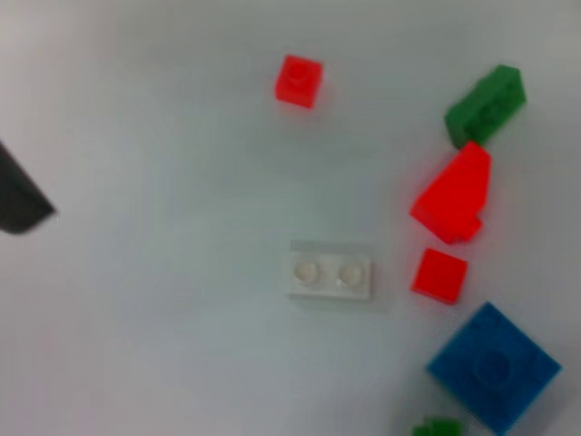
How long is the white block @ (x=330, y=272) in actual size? About 3.1 cm.
